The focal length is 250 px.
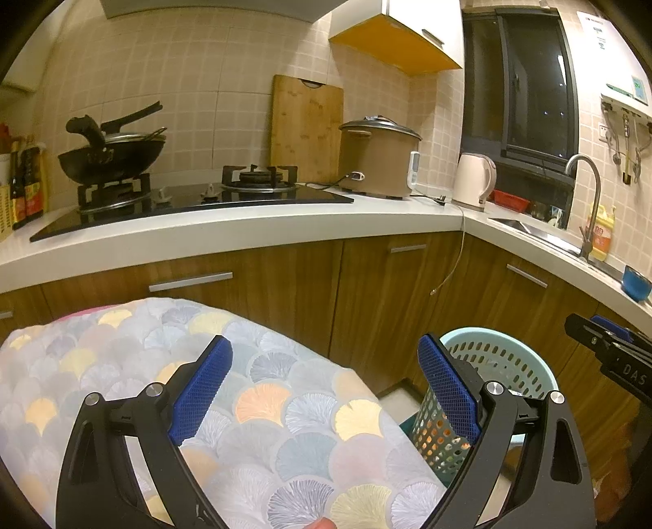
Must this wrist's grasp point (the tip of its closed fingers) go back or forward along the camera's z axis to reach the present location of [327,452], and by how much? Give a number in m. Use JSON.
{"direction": "forward", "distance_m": 0.037}

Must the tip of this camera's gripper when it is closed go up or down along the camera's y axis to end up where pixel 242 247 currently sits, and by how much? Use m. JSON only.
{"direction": "up", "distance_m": 0.071}

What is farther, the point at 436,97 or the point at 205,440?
the point at 436,97

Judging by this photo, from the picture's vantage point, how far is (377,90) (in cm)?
97.1

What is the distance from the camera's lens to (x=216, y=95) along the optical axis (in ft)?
2.187

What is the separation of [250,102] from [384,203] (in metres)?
0.631

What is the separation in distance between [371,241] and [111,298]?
51.5 cm

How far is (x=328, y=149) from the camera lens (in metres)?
0.932

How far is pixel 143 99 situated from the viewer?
0.528m

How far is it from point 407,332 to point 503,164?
1016 mm

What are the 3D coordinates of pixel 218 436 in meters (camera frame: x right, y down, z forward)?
(-0.091, 0.141, 0.163)

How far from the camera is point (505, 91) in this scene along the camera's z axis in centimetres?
80.8

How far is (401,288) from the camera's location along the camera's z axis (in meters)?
0.672

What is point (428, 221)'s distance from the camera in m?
0.602

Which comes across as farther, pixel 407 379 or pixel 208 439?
pixel 407 379

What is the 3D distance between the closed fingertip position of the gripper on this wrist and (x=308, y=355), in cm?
16.0

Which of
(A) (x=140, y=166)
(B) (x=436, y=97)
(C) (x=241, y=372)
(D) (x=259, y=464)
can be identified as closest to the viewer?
(D) (x=259, y=464)

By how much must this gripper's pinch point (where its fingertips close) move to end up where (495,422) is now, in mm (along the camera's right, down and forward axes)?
(49, 8, -81)

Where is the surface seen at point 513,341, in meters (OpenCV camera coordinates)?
(0.379, 0.143, 0.387)

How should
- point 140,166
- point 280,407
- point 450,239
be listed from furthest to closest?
point 450,239
point 140,166
point 280,407

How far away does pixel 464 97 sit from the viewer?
3.545ft

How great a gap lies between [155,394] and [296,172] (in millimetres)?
724

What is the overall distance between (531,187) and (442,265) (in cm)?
75.5

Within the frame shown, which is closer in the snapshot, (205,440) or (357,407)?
(205,440)

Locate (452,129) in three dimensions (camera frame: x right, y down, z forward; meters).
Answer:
(0.677, -0.754, 1.059)

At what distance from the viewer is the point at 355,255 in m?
0.529

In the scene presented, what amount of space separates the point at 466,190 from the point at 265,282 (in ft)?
2.945
